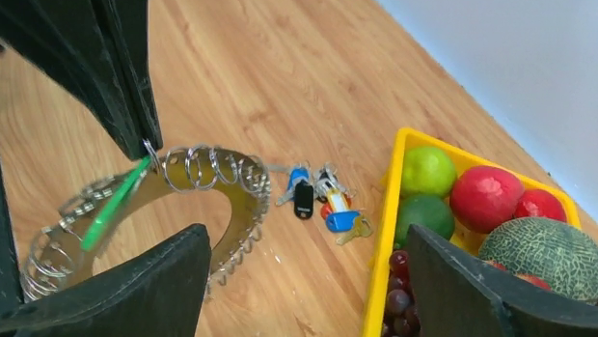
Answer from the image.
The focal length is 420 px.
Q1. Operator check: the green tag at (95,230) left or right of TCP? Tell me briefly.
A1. Hmm, left.

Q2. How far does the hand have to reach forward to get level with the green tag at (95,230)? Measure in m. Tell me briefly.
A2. About 0.018 meters along the axis.

